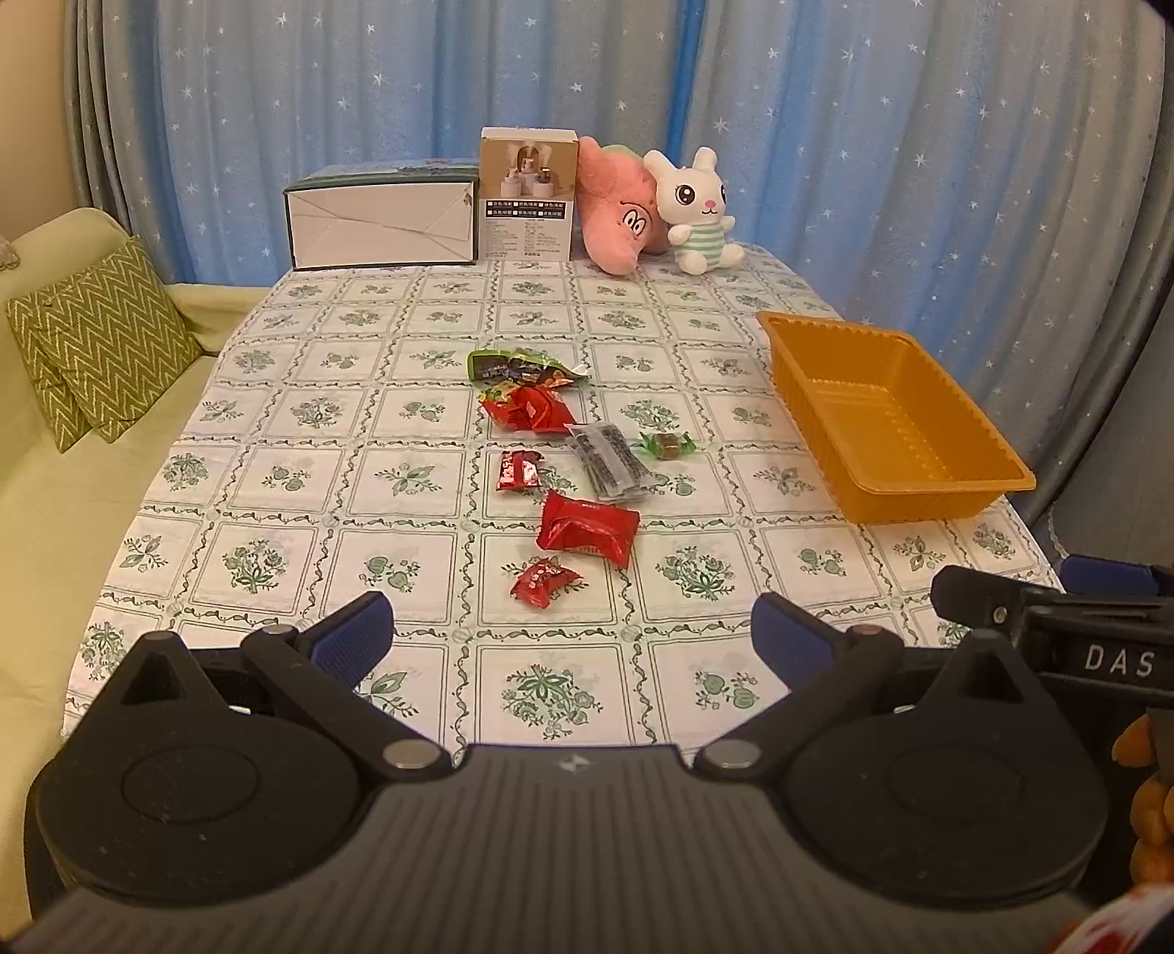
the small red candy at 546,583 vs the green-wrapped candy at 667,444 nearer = The small red candy.
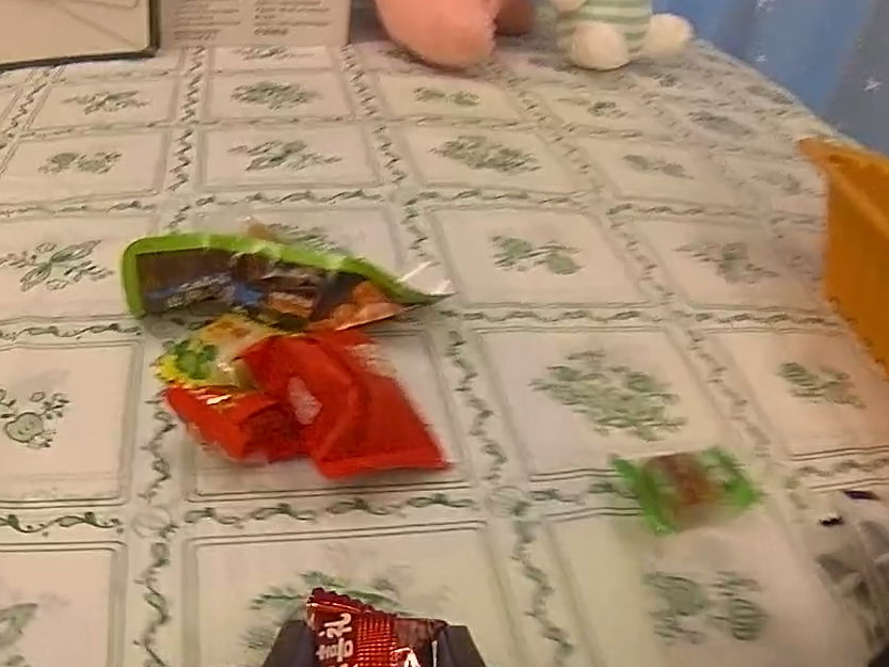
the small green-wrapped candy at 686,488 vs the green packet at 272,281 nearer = The small green-wrapped candy.
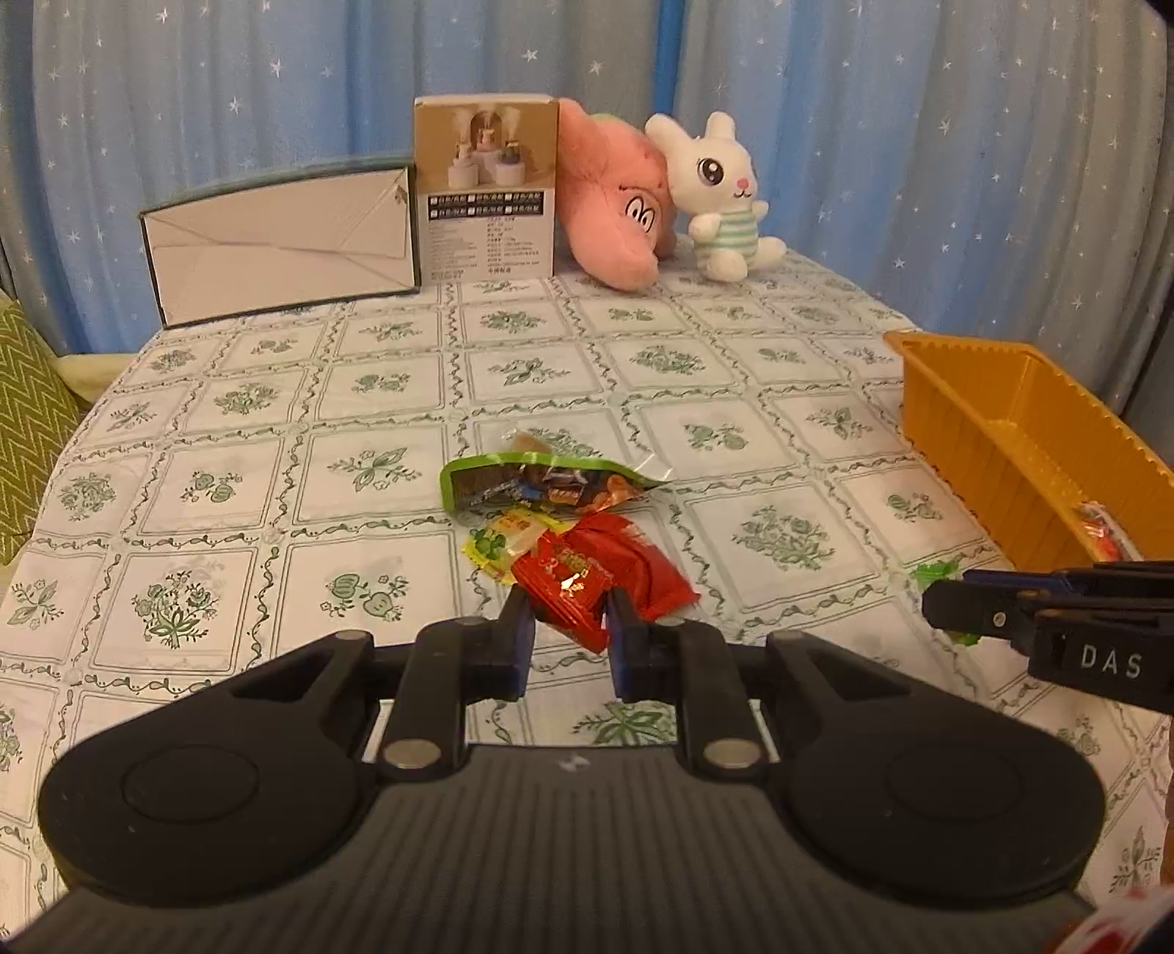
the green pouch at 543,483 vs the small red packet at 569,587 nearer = The small red packet.
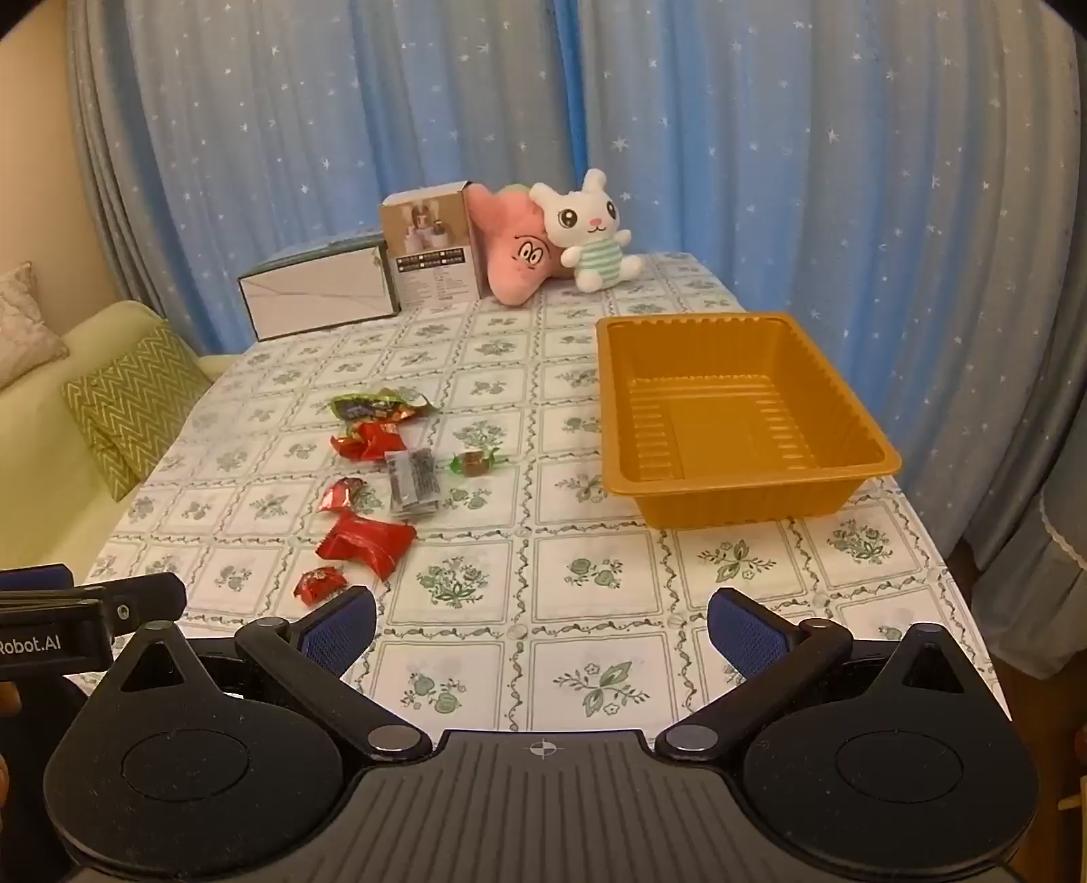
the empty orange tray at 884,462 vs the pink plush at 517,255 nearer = The empty orange tray.
